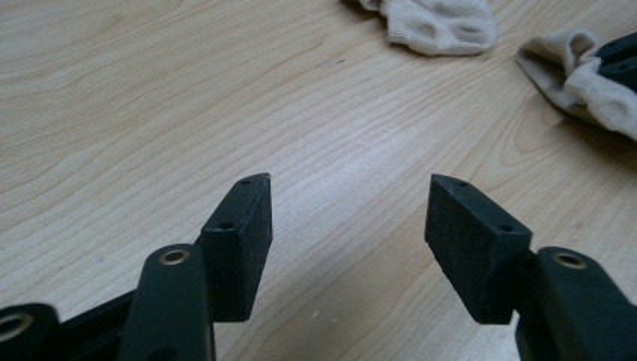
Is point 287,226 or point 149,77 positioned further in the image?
point 149,77

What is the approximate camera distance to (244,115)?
173 mm

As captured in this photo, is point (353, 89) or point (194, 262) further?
point (353, 89)

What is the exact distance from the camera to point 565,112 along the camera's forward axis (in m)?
0.190

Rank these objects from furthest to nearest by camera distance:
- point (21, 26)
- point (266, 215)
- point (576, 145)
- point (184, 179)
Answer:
1. point (21, 26)
2. point (576, 145)
3. point (184, 179)
4. point (266, 215)

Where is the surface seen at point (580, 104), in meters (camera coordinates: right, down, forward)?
(0.144, -0.042, 0.178)

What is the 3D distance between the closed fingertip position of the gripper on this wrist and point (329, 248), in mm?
33

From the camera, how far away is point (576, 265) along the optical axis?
0.208 ft

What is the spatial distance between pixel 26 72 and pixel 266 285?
181 millimetres

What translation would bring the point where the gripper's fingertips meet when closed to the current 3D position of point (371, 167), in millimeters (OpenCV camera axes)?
(17, -14, 47)

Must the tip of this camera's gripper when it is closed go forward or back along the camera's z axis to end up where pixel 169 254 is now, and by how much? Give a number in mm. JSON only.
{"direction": "back", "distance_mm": 46}

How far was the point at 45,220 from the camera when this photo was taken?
137 millimetres

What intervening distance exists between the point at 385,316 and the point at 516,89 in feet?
0.529

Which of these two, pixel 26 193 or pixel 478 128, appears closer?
pixel 26 193

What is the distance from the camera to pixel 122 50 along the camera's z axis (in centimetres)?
19.4

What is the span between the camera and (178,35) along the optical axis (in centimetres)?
20.5

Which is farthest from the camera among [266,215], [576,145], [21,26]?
[21,26]

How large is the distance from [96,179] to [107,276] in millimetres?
47

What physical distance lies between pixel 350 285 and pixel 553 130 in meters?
0.148

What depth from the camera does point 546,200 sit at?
0.157 meters

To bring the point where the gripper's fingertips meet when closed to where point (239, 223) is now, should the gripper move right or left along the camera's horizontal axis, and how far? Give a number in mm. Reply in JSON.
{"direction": "left", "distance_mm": 27}

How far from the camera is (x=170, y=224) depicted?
139 millimetres

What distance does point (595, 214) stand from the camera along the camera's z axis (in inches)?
6.09

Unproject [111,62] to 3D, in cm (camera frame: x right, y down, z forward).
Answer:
(-12.0, -6.9, 18.8)

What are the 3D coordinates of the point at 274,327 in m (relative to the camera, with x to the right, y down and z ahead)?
(-0.017, 0.054, 0.121)

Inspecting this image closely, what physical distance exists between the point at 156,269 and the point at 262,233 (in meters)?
0.031
